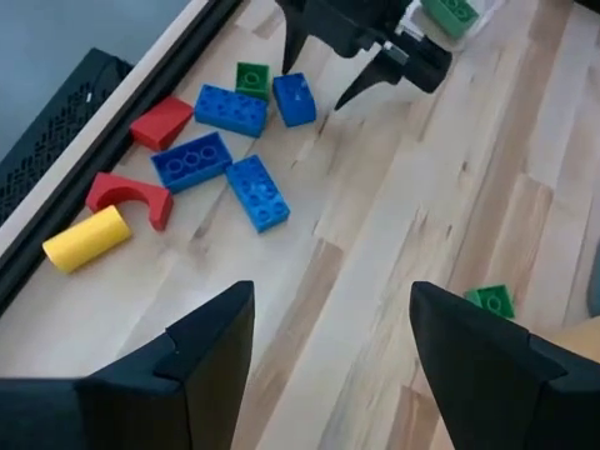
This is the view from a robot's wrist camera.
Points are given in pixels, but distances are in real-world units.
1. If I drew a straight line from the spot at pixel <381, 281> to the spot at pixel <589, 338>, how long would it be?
16.1 centimetres
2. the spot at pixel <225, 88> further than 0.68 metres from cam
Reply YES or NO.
NO
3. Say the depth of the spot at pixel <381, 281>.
37.3 centimetres
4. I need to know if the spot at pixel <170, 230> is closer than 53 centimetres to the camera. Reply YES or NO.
YES
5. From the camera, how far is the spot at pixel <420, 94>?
45.0 centimetres
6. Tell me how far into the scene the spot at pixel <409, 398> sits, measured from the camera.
34.3 centimetres
